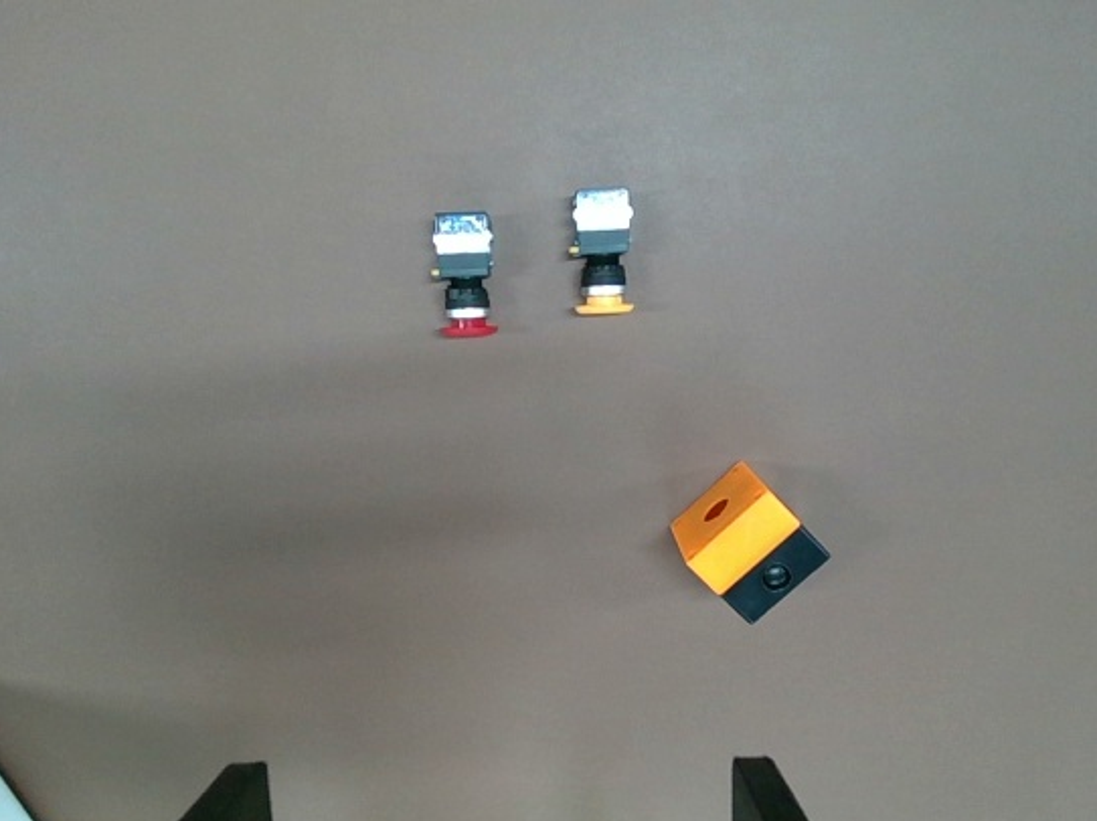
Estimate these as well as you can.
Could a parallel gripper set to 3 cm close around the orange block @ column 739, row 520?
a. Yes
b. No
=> b. No
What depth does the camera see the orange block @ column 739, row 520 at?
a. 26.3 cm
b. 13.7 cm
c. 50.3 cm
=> c. 50.3 cm
